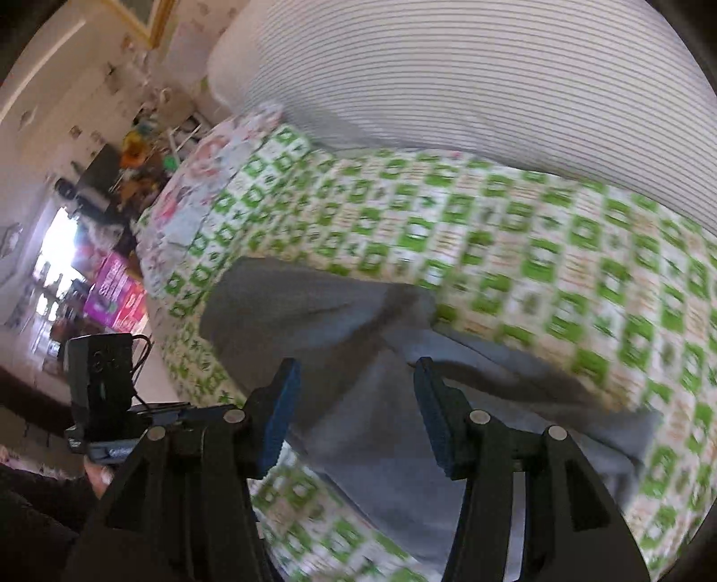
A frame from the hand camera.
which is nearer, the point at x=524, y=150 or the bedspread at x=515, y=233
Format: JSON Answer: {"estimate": "bedspread at x=515, y=233"}
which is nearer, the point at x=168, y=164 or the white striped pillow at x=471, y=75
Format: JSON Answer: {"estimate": "white striped pillow at x=471, y=75"}
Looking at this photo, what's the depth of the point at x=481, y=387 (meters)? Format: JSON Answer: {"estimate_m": 0.184}
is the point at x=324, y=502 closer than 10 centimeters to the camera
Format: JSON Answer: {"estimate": false}
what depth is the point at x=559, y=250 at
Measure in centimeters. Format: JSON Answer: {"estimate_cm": 21.7}
